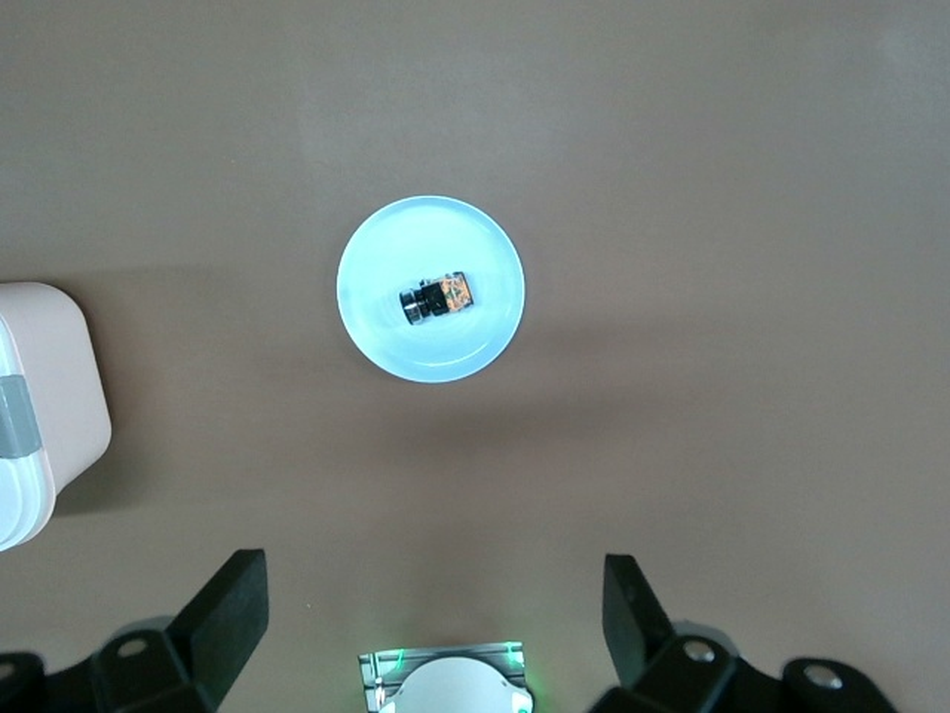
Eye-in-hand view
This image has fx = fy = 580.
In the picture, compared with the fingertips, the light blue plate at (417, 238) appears higher.
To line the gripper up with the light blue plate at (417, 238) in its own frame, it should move 0.045 metres left and 0.131 metres up.
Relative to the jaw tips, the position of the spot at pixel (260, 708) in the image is lower.
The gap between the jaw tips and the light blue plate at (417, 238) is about 0.444 metres.
